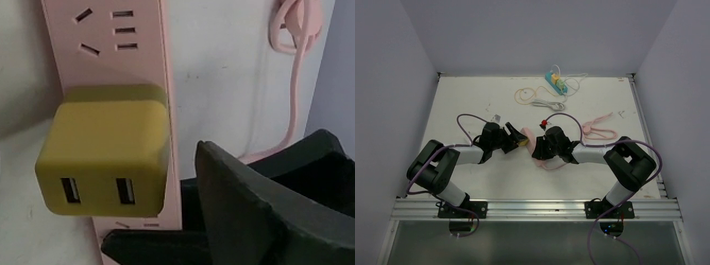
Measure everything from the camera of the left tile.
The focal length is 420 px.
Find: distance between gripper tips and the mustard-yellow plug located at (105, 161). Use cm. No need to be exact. approximately 2 centimetres
